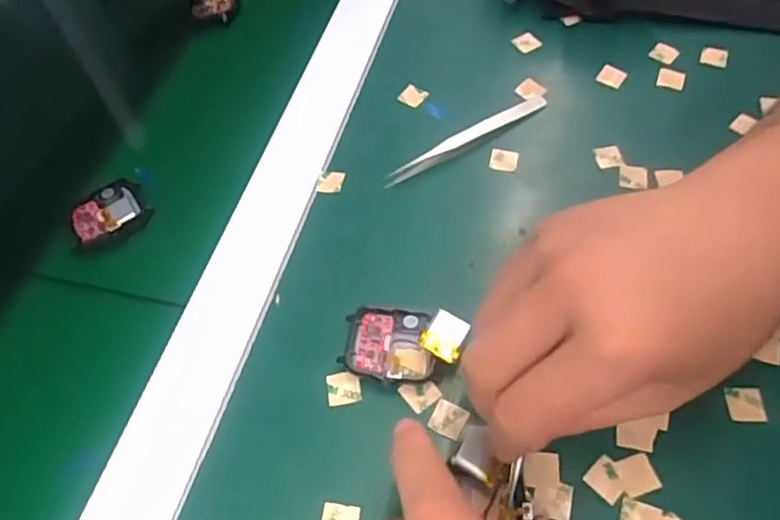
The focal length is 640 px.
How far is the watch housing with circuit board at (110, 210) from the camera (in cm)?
36.9
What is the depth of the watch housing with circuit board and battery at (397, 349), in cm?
30.1
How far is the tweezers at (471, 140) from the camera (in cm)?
38.1
